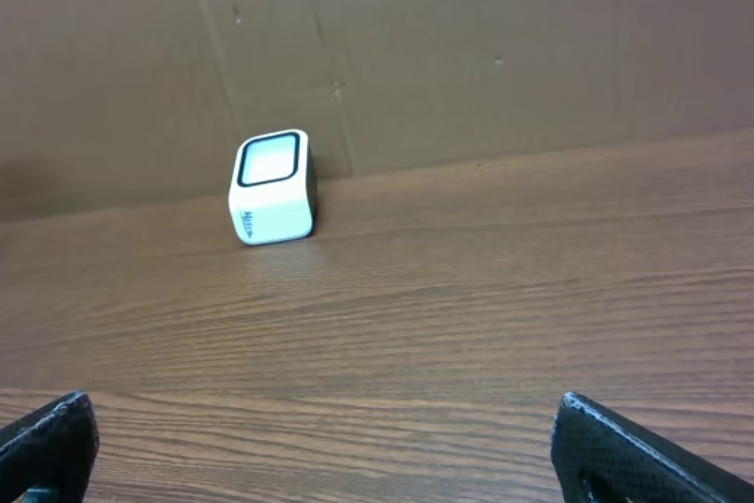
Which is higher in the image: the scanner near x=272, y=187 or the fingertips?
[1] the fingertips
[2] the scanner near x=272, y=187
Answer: 2
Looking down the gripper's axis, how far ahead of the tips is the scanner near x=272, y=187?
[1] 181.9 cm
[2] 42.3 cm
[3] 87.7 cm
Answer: 2
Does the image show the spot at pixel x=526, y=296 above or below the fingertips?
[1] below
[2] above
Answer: 2
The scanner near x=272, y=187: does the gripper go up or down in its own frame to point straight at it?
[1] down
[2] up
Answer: 1
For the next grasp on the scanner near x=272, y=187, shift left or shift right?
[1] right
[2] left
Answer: 2
